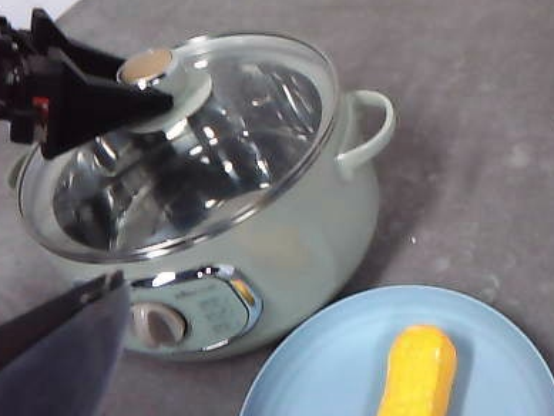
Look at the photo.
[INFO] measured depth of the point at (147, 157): 55.4 centimetres
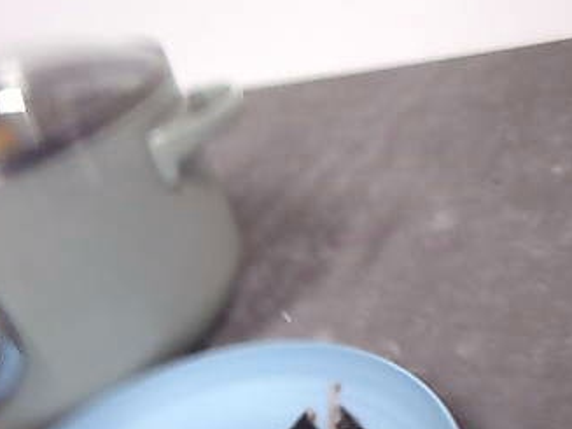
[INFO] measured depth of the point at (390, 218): 51.0 centimetres
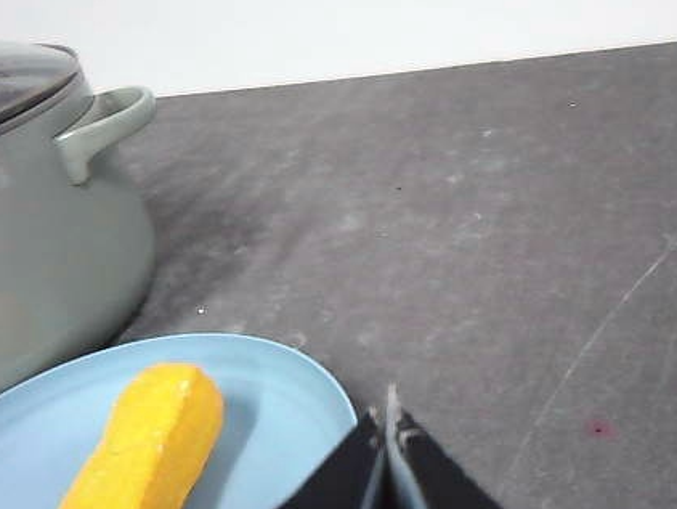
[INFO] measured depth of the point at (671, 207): 41.9 centimetres
